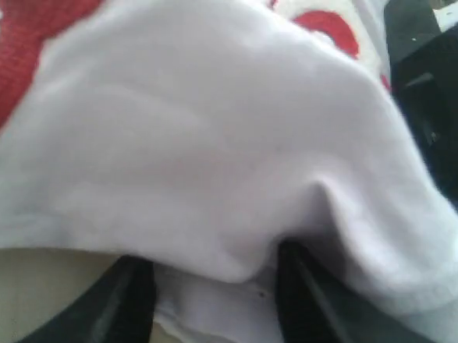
The white T-shirt at (196,149) is how far from the camera? In inches, please. A rough figure will do.
4
